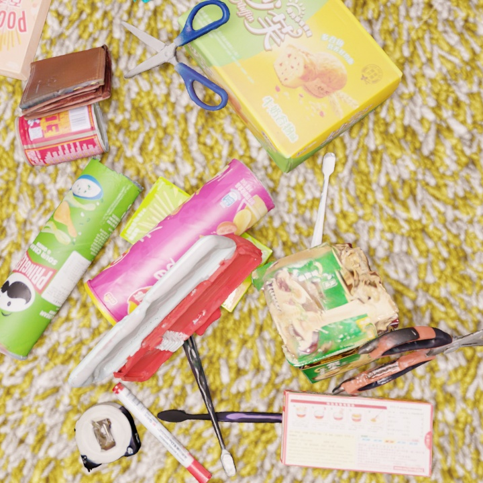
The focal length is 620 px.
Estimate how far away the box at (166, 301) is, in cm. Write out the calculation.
Edge pixels: (233, 234), (85, 386)
Physical span parallel to the image plane ≈ 21.2 cm
Apparent span = √((233 - 85)² + (386 - 234)²) = 212 px
Depth = focal length × physical span / apparent span = 620 × 21.2 / 212 = 62.0 cm
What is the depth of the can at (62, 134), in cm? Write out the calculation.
Edge pixels: (20, 143), (105, 128)
Physical span parallel to the image plane ≈ 10.0 cm
Apparent span = √((105 - 20)² + (143 - 128)²) = 86 px
Depth = focal length × physical span / apparent span = 620 × 10.0 / 86 = 72.1 cm
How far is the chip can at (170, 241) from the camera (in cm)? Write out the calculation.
Edge pixels: (100, 312), (259, 179)
Physical span parallel to the image plane ≈ 22.0 cm
Apparent span = √((259 - 100)² + (312 - 179)²) = 207 px
Depth = focal length × physical span / apparent span = 620 × 22.0 / 207 = 65.9 cm
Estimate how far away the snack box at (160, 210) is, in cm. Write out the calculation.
Edge pixels: (137, 208), (251, 286)
Physical span parallel to the image plane ≈ 15.8 cm
Apparent span = √((251 - 137)² + (286 - 208)²) = 138 px
Depth = focal length × physical span / apparent span = 620 × 15.8 / 138 = 71.0 cm
